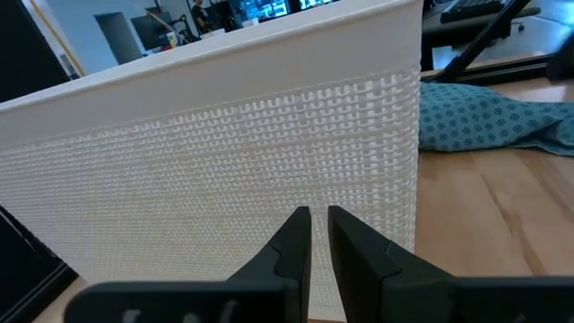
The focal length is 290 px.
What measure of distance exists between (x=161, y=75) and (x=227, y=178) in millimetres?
51

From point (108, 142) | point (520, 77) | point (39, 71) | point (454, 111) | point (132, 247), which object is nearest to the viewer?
point (108, 142)

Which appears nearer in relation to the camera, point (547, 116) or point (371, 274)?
point (371, 274)

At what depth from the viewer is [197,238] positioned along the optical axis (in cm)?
17.4

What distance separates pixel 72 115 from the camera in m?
0.136

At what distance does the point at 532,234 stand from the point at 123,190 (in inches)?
13.12

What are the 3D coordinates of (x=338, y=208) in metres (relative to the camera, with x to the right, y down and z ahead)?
(0.017, 0.016, 0.103)

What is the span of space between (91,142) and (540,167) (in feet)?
1.438

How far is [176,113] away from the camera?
0.400ft

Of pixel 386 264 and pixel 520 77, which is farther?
pixel 520 77

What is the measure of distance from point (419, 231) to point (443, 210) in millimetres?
43

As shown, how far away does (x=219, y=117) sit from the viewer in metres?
0.118

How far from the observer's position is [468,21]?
874mm

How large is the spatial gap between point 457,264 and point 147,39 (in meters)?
4.179

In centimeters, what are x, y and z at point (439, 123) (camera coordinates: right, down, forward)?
(21.0, -5.8, 40.5)

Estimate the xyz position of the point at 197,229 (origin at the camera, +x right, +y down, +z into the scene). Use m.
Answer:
(-0.053, 0.037, 0.168)

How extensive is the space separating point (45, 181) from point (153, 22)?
410.2 centimetres

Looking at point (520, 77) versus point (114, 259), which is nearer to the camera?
point (114, 259)

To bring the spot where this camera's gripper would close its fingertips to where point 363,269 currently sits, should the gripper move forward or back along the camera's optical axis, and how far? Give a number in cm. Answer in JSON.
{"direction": "back", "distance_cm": 4.1}

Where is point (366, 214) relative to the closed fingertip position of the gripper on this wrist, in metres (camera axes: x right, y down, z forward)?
(0.023, 0.002, 0.014)

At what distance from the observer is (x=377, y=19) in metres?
0.087

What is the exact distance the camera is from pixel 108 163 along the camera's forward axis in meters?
0.151

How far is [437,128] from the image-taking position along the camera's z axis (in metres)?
0.405

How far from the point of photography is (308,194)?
126mm

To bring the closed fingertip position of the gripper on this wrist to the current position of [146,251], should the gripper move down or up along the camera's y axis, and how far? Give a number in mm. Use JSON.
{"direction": "down", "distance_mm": 41}

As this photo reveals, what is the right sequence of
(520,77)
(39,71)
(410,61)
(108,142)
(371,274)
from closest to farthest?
(371,274) → (410,61) → (108,142) → (520,77) → (39,71)

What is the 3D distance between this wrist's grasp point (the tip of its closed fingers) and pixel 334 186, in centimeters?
1.7
